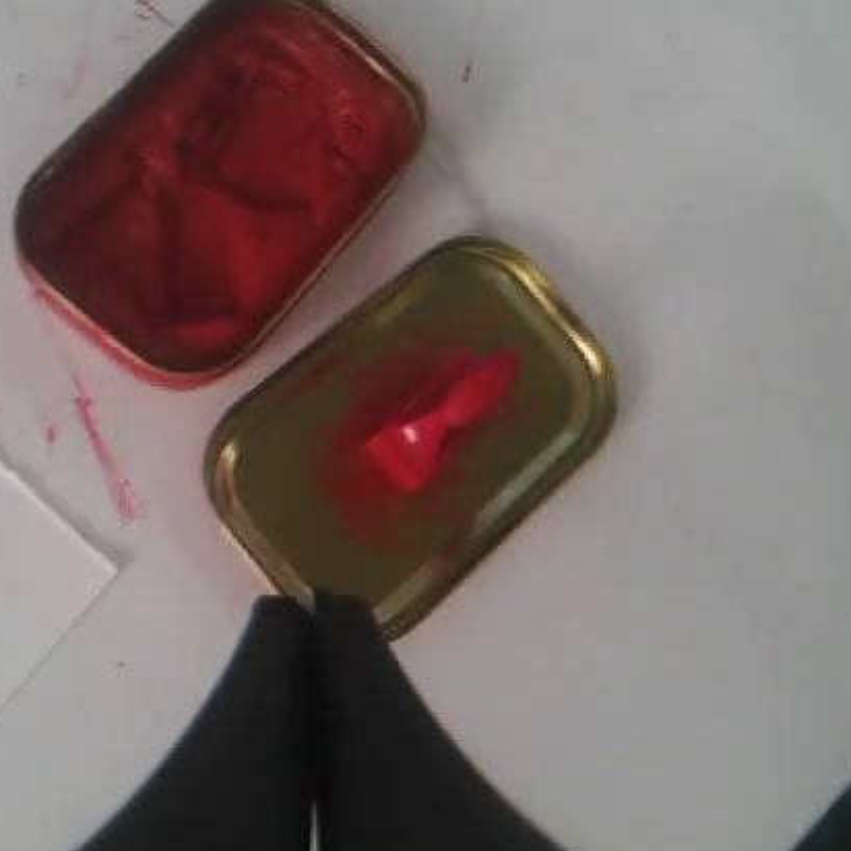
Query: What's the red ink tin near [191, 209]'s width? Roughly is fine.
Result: Edge to edge, the red ink tin near [191, 209] spans 8 cm.
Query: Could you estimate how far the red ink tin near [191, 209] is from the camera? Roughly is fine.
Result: The camera is separated from the red ink tin near [191, 209] by 32 cm.
